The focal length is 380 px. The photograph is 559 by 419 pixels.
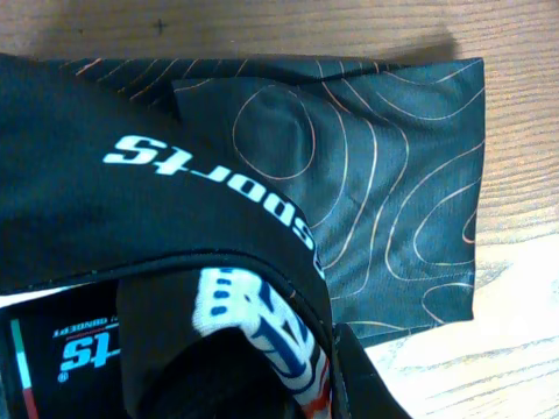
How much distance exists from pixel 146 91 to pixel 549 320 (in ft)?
0.990

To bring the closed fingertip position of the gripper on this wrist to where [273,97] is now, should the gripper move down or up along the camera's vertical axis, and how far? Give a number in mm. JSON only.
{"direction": "up", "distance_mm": 89}

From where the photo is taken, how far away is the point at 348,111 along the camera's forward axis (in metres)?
0.195

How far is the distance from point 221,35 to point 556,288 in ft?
0.907

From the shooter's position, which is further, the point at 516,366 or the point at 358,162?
the point at 516,366

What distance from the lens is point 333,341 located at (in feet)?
0.260

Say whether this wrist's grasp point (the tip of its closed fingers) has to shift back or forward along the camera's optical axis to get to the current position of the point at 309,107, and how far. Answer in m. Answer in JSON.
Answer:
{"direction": "forward", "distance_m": 0.095}

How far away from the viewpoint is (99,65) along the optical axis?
178 mm

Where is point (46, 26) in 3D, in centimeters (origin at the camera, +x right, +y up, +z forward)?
(-10.1, 8.0, 17.4)

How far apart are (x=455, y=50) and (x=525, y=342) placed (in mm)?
208

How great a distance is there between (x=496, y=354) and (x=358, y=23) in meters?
0.236

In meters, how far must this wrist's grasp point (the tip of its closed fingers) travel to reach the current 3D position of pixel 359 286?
0.128

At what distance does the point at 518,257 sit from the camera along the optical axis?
9.55 inches

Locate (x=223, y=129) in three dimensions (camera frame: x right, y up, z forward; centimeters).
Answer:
(-2.7, 3.9, 18.7)

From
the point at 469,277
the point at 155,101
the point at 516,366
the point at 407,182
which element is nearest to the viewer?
the point at 155,101

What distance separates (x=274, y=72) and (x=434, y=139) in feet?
0.310

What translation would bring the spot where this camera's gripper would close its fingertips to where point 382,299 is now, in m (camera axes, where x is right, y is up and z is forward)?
(0.054, -0.020, 0.127)

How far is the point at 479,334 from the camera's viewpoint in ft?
0.805

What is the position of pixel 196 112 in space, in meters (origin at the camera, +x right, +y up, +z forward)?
(-0.039, 0.046, 0.184)

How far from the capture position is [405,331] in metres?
0.231

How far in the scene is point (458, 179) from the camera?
0.700 ft

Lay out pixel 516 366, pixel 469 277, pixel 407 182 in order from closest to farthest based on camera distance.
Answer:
pixel 407 182, pixel 469 277, pixel 516 366

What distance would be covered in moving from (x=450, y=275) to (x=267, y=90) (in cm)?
15.6

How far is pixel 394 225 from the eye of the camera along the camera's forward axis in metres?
0.213

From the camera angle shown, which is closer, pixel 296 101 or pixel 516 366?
pixel 296 101

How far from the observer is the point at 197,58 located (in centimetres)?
18.7
